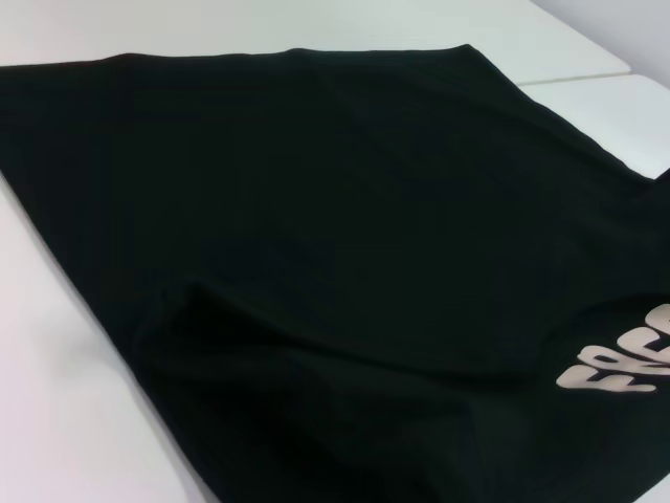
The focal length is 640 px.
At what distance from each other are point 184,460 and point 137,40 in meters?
0.344

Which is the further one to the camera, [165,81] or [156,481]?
[165,81]

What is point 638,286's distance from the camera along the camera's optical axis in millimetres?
436

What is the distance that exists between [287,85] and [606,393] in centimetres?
31.9

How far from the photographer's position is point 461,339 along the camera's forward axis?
346mm

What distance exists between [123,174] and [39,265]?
8.1cm

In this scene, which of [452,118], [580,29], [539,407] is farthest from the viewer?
[580,29]

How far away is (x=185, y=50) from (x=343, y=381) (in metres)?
0.323

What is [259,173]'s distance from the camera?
1.322 feet

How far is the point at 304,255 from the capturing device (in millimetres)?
360

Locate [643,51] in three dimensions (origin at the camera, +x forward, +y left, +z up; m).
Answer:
(0.904, -0.442, 0.286)

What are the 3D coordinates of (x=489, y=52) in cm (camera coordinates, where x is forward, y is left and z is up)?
(73.6, -18.5, 23.2)

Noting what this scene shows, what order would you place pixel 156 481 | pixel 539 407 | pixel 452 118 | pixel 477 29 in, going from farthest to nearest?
pixel 477 29, pixel 452 118, pixel 539 407, pixel 156 481

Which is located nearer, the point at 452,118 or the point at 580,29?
the point at 452,118

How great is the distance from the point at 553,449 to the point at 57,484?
22.0 centimetres

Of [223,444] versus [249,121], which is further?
[249,121]

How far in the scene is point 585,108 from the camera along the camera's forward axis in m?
0.708

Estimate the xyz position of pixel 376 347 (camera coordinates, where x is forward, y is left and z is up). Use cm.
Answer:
(31.9, -2.4, -4.6)

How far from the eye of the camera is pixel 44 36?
444 mm

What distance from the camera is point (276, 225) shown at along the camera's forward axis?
14.56 inches

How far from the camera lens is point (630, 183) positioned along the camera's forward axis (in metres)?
0.562

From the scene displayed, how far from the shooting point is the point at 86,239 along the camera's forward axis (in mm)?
314

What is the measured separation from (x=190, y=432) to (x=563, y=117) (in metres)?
0.547
